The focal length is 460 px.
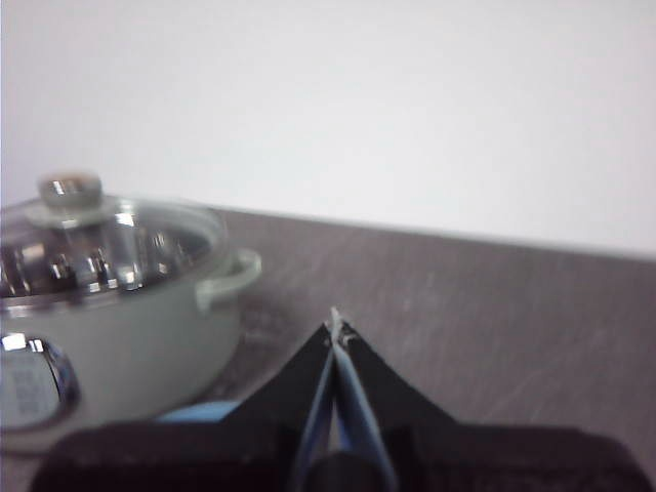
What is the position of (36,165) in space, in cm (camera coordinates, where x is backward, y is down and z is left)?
(-103.7, -17.7, 66.9)

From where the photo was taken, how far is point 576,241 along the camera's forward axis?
2.450 ft

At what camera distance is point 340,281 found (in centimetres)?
63.2

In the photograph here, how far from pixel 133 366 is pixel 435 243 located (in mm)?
532

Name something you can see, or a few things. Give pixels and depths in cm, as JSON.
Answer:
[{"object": "plate", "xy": [201, 411], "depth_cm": 31.9}, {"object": "steamer", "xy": [113, 306], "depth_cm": 30.9}]

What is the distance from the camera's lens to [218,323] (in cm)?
38.1

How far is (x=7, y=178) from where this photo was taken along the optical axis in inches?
42.44

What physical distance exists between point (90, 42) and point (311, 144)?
1.539 feet

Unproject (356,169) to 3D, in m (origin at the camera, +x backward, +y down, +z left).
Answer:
(-0.817, -0.133, -0.035)

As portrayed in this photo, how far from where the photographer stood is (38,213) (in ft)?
1.187

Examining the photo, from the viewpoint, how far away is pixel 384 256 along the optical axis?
2.311 ft

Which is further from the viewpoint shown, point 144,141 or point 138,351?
point 144,141

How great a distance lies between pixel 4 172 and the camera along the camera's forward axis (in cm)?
107.2

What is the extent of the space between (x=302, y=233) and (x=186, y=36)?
15.92 inches

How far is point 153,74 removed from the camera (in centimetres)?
86.6

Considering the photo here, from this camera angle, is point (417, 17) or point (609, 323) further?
point (417, 17)

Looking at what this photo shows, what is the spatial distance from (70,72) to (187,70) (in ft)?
0.872

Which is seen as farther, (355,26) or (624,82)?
(355,26)
